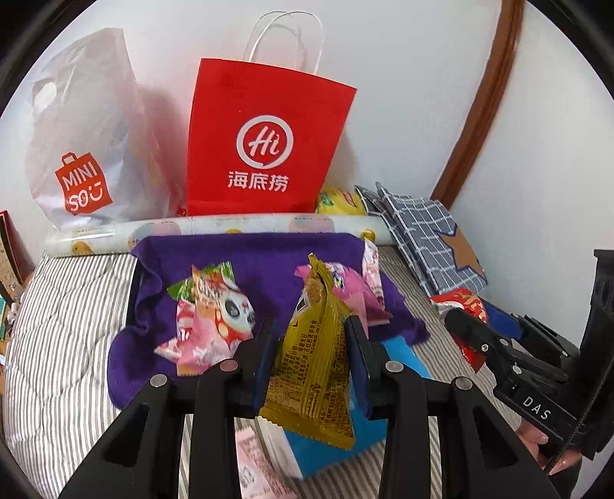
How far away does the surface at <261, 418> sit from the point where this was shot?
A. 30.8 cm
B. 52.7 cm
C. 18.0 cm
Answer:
C.
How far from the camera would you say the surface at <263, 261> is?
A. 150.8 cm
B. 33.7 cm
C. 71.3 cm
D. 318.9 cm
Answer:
B.
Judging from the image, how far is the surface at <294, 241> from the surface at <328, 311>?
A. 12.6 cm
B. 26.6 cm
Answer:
B.
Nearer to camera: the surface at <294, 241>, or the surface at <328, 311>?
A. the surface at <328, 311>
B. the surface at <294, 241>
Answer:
A.
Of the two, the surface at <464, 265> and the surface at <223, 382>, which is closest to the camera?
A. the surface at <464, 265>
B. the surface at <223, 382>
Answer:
B.
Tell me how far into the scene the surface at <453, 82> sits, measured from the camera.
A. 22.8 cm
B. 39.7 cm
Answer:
B.
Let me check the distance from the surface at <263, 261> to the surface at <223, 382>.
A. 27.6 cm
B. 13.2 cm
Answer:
A.
